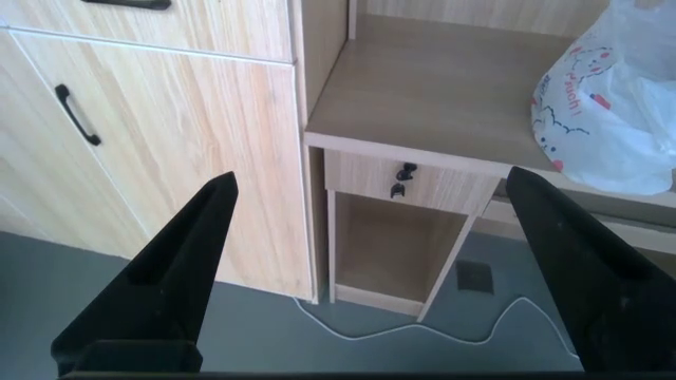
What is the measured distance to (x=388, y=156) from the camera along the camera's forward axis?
1.757 feet

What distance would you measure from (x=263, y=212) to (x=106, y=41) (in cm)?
38.4

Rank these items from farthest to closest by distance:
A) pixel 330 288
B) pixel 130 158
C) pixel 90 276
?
pixel 90 276
pixel 330 288
pixel 130 158

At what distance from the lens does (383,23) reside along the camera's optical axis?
30.26 inches

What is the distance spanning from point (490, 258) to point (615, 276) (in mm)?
1169

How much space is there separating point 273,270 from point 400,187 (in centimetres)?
47.6

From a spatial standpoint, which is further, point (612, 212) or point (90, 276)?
point (90, 276)

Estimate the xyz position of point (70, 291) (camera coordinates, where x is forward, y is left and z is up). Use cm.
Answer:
(108.1, 83.7, -29.2)

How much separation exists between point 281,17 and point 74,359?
0.425 meters

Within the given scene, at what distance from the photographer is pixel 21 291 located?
1.079 m

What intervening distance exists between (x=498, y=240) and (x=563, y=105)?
31.01 inches

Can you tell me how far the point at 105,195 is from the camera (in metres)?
0.793

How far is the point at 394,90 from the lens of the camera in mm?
614

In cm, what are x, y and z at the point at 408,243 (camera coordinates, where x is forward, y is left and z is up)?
(106.0, -21.4, -13.8)

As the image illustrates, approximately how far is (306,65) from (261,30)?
79mm

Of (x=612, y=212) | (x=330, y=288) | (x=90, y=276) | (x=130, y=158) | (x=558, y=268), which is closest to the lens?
(x=558, y=268)

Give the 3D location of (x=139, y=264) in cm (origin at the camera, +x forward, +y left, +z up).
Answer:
(8.5, 4.9, -1.6)

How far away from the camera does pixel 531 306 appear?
105.6cm

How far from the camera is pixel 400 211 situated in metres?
1.123

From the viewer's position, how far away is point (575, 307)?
92mm

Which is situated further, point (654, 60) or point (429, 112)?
point (429, 112)

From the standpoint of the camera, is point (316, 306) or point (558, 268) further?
point (316, 306)

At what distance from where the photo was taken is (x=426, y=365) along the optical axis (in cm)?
96.2
